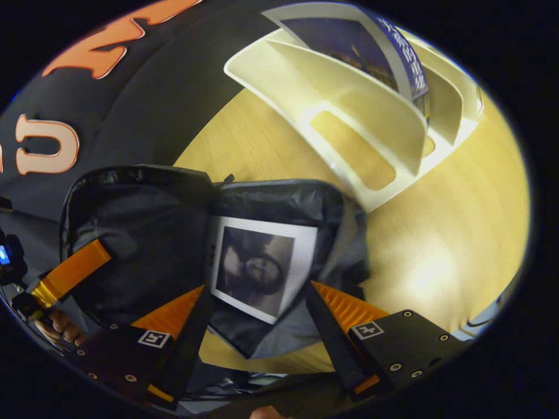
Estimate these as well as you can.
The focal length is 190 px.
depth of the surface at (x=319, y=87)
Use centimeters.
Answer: That's 25.3 cm.
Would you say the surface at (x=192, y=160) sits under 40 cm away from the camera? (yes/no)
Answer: No.
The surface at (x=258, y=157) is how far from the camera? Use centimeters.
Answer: It's about 36.7 cm away.
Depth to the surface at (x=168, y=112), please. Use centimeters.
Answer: Its depth is about 42.1 cm.
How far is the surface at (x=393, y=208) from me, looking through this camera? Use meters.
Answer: The surface at (x=393, y=208) sits about 0.227 m away.
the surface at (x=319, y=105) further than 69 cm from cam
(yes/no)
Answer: No.
